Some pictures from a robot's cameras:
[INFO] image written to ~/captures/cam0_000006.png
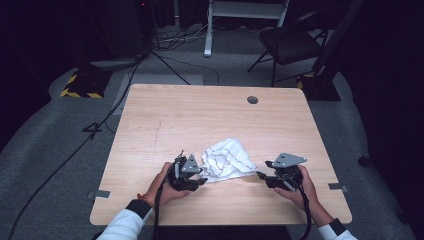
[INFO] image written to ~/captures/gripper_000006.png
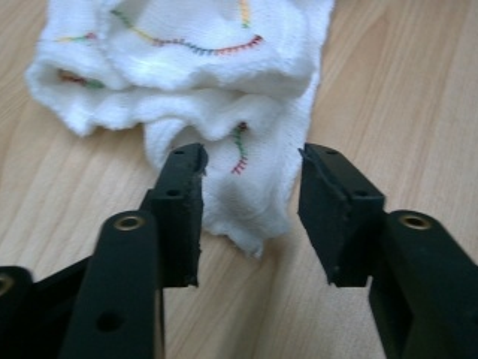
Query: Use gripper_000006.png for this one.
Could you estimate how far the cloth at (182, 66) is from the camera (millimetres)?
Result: around 129 mm
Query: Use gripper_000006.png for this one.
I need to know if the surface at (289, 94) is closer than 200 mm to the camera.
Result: yes
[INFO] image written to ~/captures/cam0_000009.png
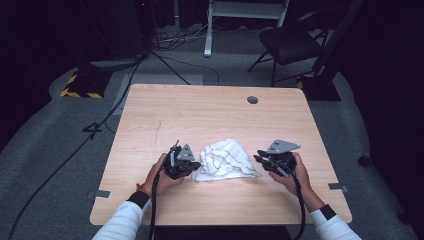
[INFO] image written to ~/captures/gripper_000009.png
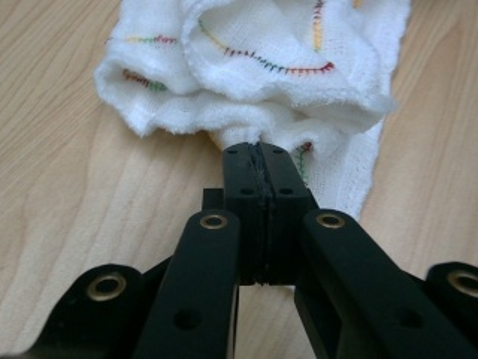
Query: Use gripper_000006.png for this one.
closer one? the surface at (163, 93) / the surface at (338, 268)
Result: the surface at (338, 268)
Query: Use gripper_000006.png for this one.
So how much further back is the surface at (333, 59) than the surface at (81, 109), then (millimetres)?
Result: around 24 mm
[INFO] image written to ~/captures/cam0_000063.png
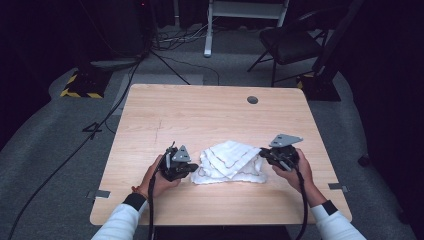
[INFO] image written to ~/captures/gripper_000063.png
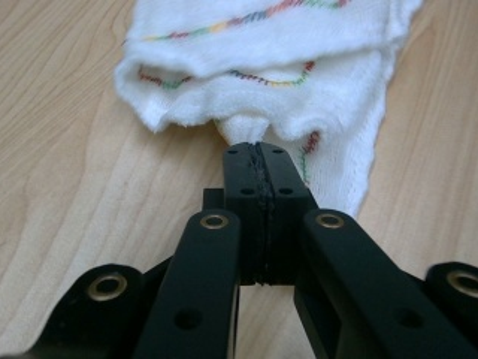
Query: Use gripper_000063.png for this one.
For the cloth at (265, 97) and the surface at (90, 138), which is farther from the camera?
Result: the surface at (90, 138)
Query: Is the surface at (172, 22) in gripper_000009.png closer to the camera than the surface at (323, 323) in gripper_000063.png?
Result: no
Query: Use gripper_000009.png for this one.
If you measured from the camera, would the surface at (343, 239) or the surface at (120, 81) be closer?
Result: the surface at (343, 239)
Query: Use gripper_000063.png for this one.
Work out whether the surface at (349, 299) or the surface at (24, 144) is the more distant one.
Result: the surface at (24, 144)
